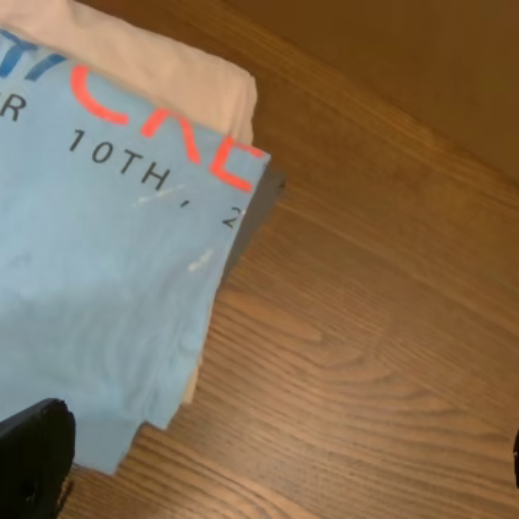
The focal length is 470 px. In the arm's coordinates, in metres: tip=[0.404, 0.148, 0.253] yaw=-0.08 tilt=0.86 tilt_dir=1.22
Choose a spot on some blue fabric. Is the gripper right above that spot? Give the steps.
Blue fabric: pixel (29, 267)
Going straight down, the gripper lands at: (185, 434)
Gap right in the image ~ -0.101 m
Gap up in the image ~ 0.087 m
Image right, in the arm's axes = (cos(yaw), sin(yaw)) = (cos(-0.08), sin(-0.08)) = (0.997, -0.080)
Image up, in the arm's axes = (-sin(yaw), cos(yaw)) = (0.080, 0.997)
Move = gap right * image right + gap up * image up = -0.101 * (0.997, -0.080) + 0.087 * (0.080, 0.997) = (-0.094, 0.095) m
Goal = tip + move = (0.404, 0.148) + (-0.094, 0.095) = (0.310, 0.243) m
Length of the move = sqrt((-0.094)**2 + 0.095**2) = 0.134 m
Lined up (within 0.02 m)? 0.134 >= 0.02, so no
